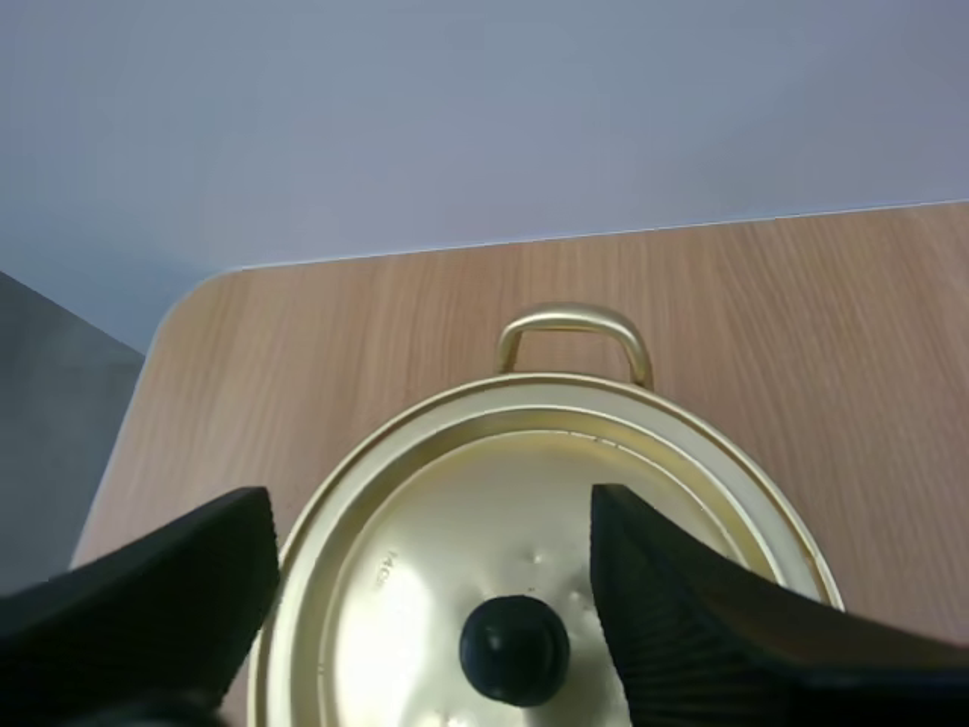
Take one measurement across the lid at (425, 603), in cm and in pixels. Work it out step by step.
Actual size ≈ 16.5 cm
Edge pixels: (250, 701), (722, 438)
Size in pixels = √((722 - 250)² + (701 - 438)²) = 540 px
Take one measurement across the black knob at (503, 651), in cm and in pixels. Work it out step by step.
Actual size ≈ 2.8 cm
Edge pixels: (459, 651), (568, 651)
Size in pixels = 568 - 459 = 109 px
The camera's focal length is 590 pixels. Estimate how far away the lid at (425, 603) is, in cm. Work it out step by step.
Distance from the camera = focal length · actual size / size in pixels = 590 · 16.5 / 540 = 18.0 cm
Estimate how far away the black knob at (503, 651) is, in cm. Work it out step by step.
Distance from the camera = focal length · actual size / size in pixels = 590 · 2.8 / 109 = 15.2 cm
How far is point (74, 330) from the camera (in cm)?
146.0
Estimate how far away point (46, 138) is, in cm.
27.4
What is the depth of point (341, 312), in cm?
33.5
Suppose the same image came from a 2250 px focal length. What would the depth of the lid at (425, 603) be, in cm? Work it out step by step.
Distance from the camera = focal length · actual size / size in pixels = 2250 · 16.5 / 540 = 68.8 cm
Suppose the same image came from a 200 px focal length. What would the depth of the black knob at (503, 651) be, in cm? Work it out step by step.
Distance from the camera = focal length · actual size / size in pixels = 200 · 2.8 / 109 = 5.1 cm
